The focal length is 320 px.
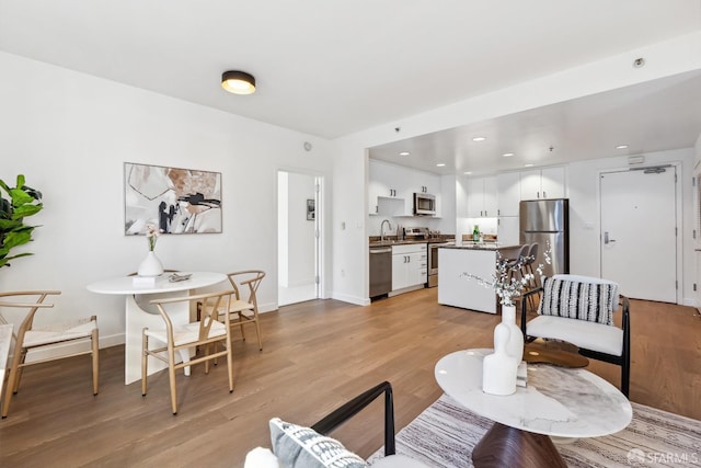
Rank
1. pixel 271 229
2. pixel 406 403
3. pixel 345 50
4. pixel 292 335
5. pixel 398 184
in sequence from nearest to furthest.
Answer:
1. pixel 406 403
2. pixel 345 50
3. pixel 292 335
4. pixel 271 229
5. pixel 398 184

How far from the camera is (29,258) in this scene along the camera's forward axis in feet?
9.29

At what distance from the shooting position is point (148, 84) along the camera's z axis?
332 cm

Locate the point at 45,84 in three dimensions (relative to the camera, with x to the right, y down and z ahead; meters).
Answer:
(-2.73, -1.33, 2.91)

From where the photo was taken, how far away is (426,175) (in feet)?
23.6

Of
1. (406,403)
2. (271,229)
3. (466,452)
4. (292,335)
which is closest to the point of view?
(466,452)

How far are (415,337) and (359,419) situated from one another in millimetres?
1639

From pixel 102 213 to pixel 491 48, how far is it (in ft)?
12.6

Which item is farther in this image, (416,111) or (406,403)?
(416,111)

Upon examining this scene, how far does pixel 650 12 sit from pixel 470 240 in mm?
5900

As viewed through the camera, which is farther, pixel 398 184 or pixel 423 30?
pixel 398 184

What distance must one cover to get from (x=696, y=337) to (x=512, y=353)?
11.6 ft

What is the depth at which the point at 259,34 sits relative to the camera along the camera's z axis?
97.0 inches

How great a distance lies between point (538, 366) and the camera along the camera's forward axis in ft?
5.79

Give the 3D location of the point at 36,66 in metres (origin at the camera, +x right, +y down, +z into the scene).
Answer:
(-2.77, -1.48, 2.87)

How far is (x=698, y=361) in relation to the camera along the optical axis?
2.85 metres

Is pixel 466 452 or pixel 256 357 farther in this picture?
pixel 256 357

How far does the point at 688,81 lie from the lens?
105 inches

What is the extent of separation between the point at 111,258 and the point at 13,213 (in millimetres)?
822

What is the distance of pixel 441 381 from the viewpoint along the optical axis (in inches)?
61.7

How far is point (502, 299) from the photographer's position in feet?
5.75

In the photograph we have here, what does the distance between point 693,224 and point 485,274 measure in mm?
3348

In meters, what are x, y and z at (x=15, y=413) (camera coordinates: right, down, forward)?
(-2.15, 1.16, 2.09)
